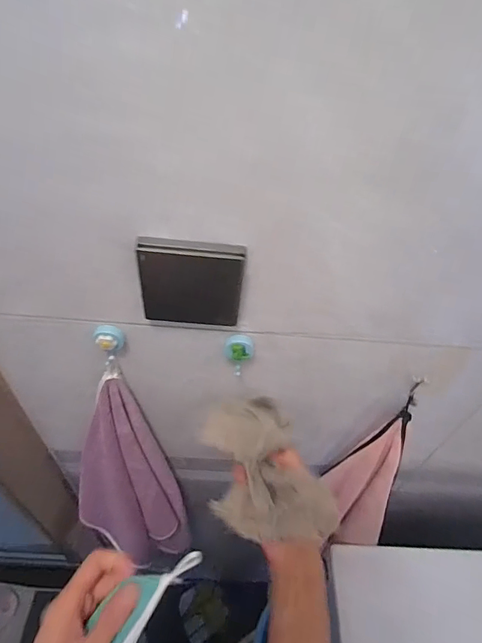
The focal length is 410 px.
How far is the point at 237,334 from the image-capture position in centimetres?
39.6

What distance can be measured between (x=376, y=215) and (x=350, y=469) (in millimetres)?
397

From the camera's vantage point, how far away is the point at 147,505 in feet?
1.964

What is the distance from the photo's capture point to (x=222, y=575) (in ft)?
4.256

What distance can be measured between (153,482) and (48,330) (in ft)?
0.941

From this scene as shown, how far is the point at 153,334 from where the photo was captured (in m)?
0.408

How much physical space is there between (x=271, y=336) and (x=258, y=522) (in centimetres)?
19.0

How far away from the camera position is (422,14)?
212 millimetres

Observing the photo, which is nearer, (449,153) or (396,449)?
(449,153)

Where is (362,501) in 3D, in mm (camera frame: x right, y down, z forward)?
(180, 266, 601)

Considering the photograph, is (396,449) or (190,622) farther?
(190,622)

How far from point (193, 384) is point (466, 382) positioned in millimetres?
299

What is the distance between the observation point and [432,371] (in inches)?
17.10

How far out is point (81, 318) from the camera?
39.8cm

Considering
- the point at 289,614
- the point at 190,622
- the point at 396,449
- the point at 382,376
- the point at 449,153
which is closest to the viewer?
the point at 449,153

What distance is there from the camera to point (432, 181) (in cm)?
28.2

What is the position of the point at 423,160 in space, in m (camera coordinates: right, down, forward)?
(0.121, -0.107, 0.270)

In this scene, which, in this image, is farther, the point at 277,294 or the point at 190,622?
the point at 190,622

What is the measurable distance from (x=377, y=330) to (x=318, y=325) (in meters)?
0.058

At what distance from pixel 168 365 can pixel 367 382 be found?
0.230 m

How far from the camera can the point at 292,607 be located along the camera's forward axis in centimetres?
38.7

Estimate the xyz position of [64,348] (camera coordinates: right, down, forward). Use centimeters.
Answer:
(-18.4, 2.8, 42.5)

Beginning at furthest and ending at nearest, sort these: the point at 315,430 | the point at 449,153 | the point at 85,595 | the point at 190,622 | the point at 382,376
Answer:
the point at 190,622
the point at 315,430
the point at 382,376
the point at 85,595
the point at 449,153
